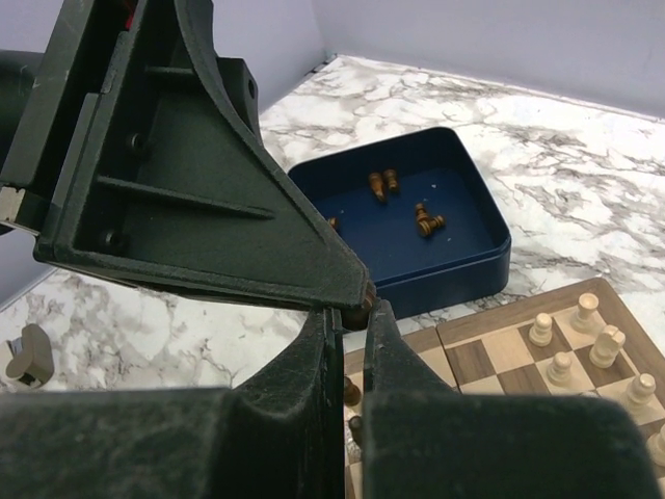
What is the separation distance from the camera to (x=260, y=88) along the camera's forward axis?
2.423 feet

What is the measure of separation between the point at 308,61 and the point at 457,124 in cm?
34.4

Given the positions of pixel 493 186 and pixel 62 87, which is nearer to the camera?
pixel 62 87

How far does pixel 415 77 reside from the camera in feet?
2.160

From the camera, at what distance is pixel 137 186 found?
5.11 inches

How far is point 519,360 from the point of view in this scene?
319 mm

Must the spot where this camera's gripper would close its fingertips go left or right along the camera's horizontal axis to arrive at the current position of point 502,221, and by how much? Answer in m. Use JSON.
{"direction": "right", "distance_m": 0.134}

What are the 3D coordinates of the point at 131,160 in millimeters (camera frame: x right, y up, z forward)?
(-59, 26, 139)

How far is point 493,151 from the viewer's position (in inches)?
20.17

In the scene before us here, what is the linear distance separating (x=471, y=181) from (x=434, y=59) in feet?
1.000

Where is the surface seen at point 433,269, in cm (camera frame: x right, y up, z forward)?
(8.1, -1.6, 35.5)

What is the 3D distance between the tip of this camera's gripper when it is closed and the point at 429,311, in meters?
0.258

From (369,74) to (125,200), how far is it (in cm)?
62.5

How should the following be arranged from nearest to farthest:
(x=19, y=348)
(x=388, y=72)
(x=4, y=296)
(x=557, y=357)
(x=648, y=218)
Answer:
(x=557, y=357)
(x=648, y=218)
(x=19, y=348)
(x=4, y=296)
(x=388, y=72)

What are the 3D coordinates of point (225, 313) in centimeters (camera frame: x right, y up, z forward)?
(-10.3, -6.3, 45.4)

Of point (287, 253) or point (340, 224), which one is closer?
point (287, 253)

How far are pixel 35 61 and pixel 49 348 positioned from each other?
410 millimetres

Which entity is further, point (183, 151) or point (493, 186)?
point (493, 186)

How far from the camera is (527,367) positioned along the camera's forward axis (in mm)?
314

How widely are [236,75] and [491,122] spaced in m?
0.441

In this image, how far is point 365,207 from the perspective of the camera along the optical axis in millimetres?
499

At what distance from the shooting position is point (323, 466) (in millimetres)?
61

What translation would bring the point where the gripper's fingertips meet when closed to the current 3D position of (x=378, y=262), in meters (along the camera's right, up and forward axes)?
(0.037, 0.007, 0.295)

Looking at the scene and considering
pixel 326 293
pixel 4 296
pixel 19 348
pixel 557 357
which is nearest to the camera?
pixel 326 293

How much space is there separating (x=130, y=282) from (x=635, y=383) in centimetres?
27.8

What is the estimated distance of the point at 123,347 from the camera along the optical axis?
1.509ft

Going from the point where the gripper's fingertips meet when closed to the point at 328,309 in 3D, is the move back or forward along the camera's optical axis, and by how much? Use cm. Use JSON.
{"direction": "back", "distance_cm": 1.9}
